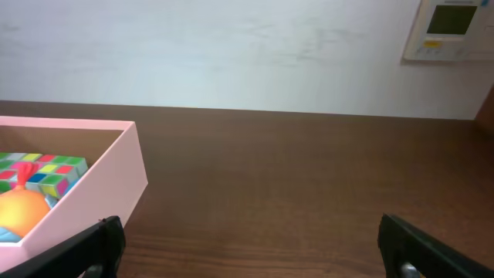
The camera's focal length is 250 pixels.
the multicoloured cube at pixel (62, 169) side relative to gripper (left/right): Left
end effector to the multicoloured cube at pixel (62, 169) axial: 186 millimetres
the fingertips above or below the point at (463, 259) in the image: Above
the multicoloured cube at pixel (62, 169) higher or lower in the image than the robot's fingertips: Higher
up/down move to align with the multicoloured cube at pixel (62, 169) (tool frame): Down 89 millimetres
